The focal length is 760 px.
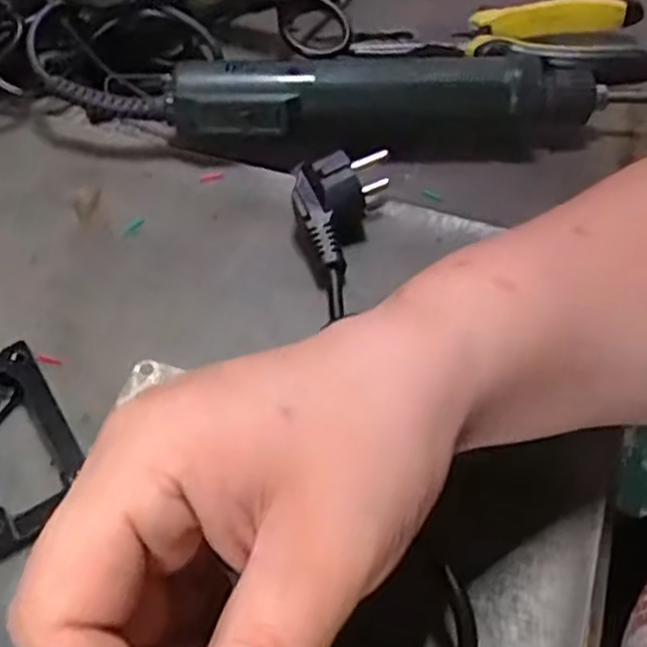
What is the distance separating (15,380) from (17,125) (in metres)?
0.19

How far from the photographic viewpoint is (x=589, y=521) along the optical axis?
263 millimetres

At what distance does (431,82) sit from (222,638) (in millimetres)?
300

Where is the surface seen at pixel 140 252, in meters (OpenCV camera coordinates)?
(-0.084, -0.033, 0.350)

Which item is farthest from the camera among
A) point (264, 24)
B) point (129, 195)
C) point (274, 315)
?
point (264, 24)

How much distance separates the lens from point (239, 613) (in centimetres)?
15.8

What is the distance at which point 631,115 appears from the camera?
0.42 m

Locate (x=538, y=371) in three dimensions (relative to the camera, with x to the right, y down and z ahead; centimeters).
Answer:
(5.8, 1.3, 20.6)

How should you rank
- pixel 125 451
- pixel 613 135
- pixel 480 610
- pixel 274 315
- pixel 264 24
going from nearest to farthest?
pixel 125 451, pixel 480 610, pixel 274 315, pixel 613 135, pixel 264 24

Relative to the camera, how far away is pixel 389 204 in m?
0.37

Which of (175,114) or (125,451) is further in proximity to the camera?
(175,114)

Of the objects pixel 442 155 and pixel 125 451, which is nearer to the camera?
pixel 125 451

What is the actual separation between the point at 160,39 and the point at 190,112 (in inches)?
3.44

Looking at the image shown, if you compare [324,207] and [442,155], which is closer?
[324,207]

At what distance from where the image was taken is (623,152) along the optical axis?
423 mm

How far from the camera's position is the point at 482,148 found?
0.40m

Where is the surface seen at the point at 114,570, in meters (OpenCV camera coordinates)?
(-0.040, 0.047, 0.146)

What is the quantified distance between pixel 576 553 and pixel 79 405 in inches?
7.34

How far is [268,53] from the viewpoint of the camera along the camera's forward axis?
46.9 centimetres

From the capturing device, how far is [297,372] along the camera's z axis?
173mm

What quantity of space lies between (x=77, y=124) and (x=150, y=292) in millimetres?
136

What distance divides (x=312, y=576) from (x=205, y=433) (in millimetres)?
36

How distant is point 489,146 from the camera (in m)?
0.40
